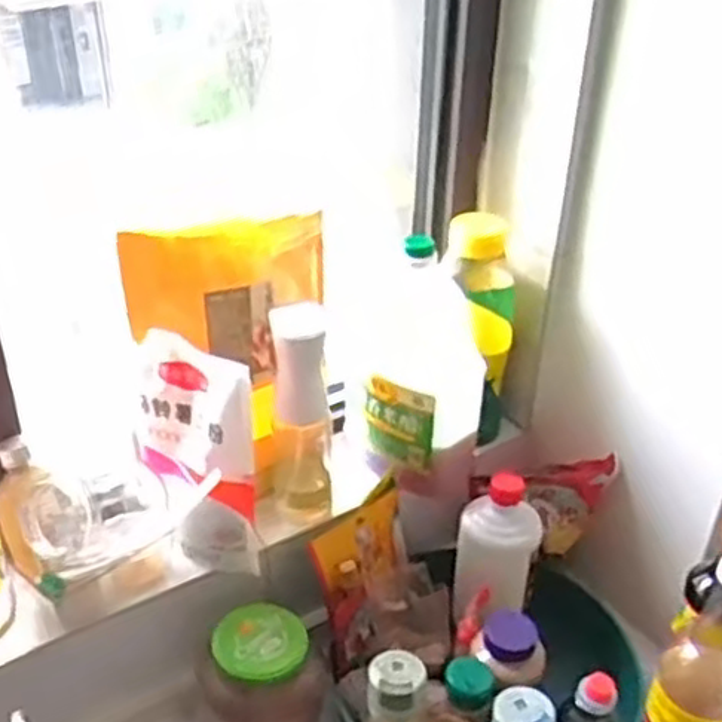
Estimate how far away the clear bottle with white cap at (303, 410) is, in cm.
85.9
